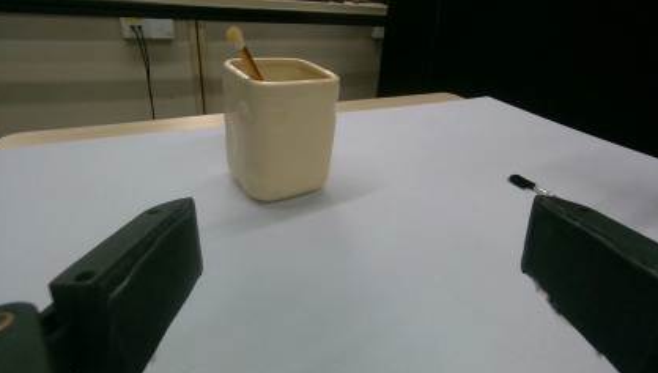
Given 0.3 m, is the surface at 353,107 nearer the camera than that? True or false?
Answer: false
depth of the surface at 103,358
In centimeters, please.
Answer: 5.6
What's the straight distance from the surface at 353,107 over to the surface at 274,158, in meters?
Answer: 0.379
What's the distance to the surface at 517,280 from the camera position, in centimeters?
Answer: 25.9
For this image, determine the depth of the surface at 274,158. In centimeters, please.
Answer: 28.2
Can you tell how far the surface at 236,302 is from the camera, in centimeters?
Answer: 21.7
